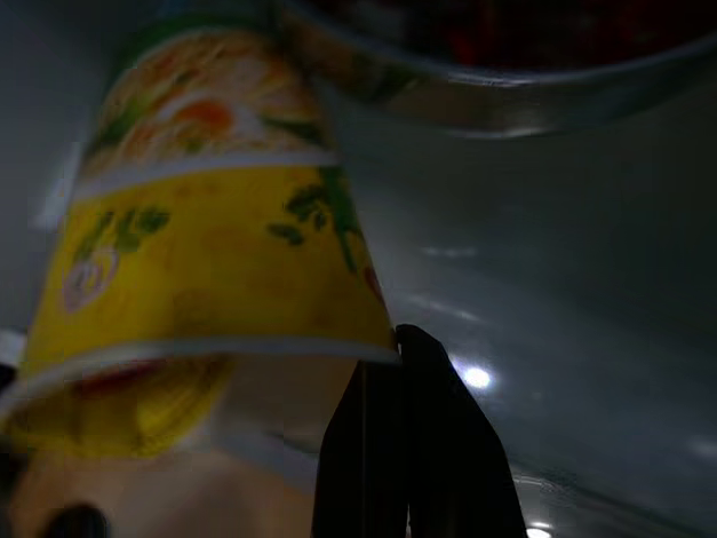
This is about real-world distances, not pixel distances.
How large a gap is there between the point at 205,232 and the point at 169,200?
0.034 ft

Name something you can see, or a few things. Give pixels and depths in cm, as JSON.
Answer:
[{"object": "cup", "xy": [218, 223], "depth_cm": 7.8}]

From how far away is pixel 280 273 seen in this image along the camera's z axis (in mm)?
75

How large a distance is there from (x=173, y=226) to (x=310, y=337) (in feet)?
0.10

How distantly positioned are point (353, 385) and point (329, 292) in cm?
1.6

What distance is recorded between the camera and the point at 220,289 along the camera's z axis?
71 mm

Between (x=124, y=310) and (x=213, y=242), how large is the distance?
0.056 ft

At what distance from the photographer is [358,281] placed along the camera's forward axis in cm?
8.5

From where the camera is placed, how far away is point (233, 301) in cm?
7.0

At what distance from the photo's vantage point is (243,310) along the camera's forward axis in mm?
70

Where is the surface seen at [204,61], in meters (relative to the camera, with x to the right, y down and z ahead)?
(-0.036, -0.048, 0.107)

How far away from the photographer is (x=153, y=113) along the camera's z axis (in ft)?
0.32

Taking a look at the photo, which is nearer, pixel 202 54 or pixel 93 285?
pixel 93 285

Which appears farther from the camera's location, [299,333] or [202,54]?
[202,54]

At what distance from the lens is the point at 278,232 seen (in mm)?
80

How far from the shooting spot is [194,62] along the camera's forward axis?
106 millimetres

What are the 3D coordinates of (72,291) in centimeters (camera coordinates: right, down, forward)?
(-4.8, 0.4, 7.7)
